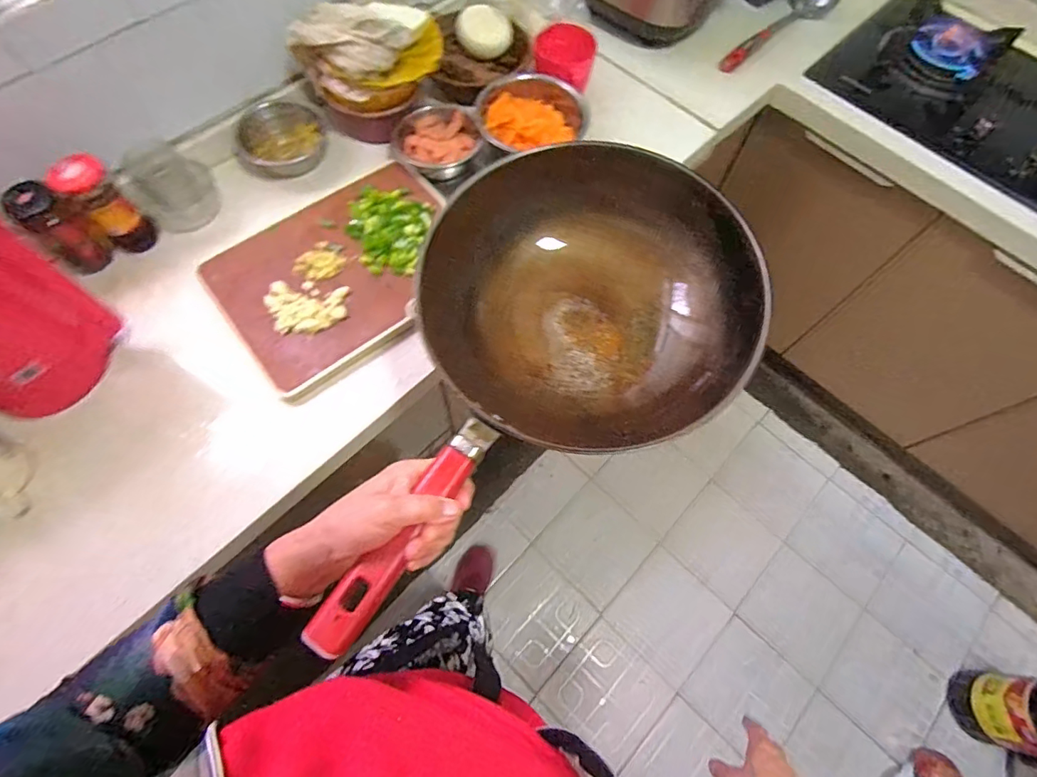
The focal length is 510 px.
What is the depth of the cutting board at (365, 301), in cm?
77.5
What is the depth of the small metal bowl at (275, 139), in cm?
86.6
